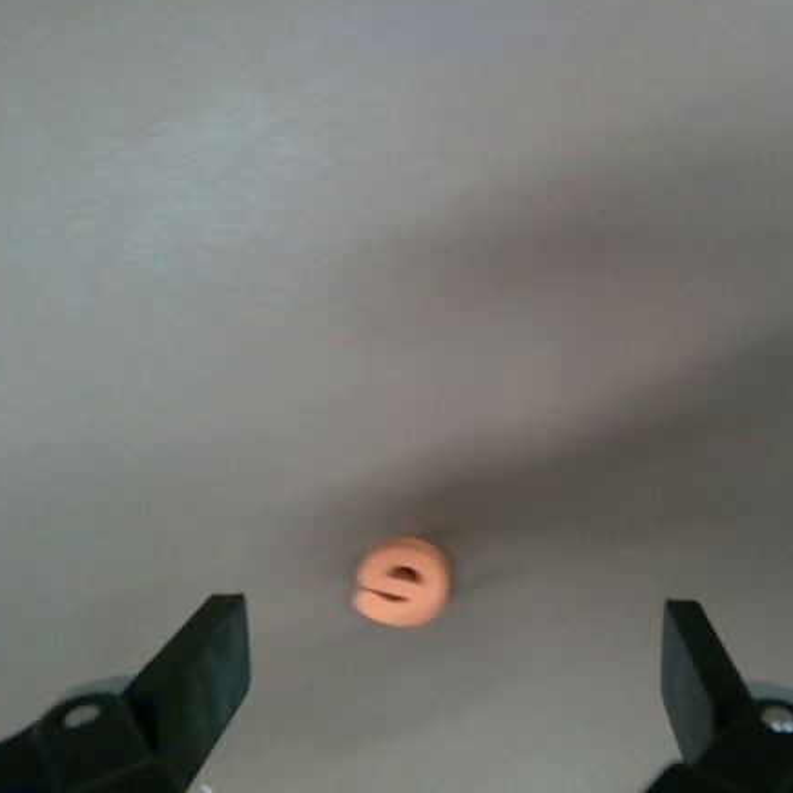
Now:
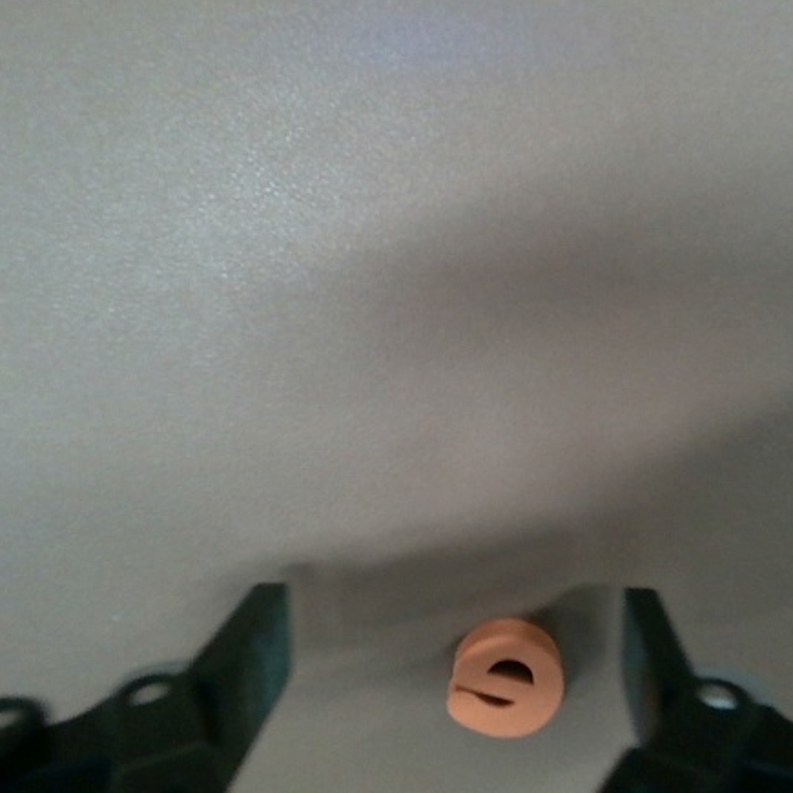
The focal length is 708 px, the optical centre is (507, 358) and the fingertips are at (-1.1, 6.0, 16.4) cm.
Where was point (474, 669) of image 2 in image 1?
[376, 574]
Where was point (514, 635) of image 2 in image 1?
[407, 548]
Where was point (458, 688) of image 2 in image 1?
[362, 588]
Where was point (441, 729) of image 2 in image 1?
[354, 623]
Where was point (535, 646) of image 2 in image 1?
[427, 558]
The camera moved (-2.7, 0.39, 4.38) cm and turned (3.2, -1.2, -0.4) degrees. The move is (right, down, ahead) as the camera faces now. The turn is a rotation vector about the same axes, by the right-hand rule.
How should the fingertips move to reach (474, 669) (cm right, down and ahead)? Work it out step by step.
Same point in image 1: (376, 574)
Lens distortion: small
Without the rotation = (376, 574) rotated by (-3.2, 1.2, 0.4) degrees = (387, 616)
Parallax in x = 387 - 474 = -87 px
Pixels from centre = 387 - 507 = -120 px
Depth = (focal length · move right - pixels from centre · move ahead) / parallax = (708 · (-2.7) - (-120) · 4.38) / (-87) = (-1911.6 - (-525.6)) / (-87) = -1386 / (-87) = 15.9 cm
Right of the camera = (x - centre x) · depth / focal length = (474 - 507) · 15.9 / 708 = -0.7 cm
Down from the camera = (y - centre y) · depth / focal length = (669 - 358) · 15.9 / 708 = 7.0 cm
From the fingertips = (right, down, depth) - fingertips = (-0.7, 7.0, 15.9) - (-1.1, 6.0, 16.4) = (0.4, 1.0, -0.5) cm
If I closed now, would that point be between the fingertips? maybe
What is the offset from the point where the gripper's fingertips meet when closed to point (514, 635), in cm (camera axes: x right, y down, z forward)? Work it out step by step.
Same point in image 1: (407, 548)
Lens distortion: small
Without the rotation = (407, 548) rotated by (-3.2, 1.2, 0.4) degrees = (419, 590)
Parallax in x = 419 - 514 = -95 px
Pixels from centre = 419 - 507 = -88 px
Depth = (focal length · move right - pixels from centre · move ahead) / parallax = (708 · (-2.7) - (-88) · 4.38) / (-95) = (-1911.6 - (-385.44)) / (-95) = -1526.16 / (-95) = 16.1 cm
Right of the camera = (x - centre x) · depth / focal length = (514 - 507) · 16.1 / 708 = 0.2 cm
Down from the camera = (y - centre y) · depth / focal length = (635 - 358) · 16.1 / 708 = 6.3 cm
From the fingertips = (right, down, depth) - fingertips = (0.2, 6.3, 16.1) - (-1.1, 6.0, 16.4) = (1.3, 0.3, -0.3) cm
If I closed now, would that point be between the fingertips? yes
